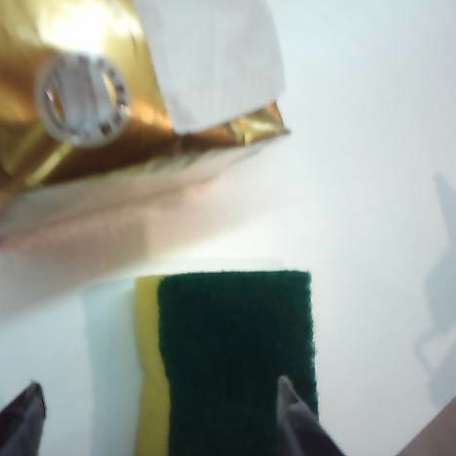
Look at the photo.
Operator: After a 0.9 inches push forward along its pointing axis, is the end effector still shy of the sponge near (233,358)?
Robot: Yes.
Operator: Do we move right or left to line up with the sponge near (233,358)?
Robot: Right.
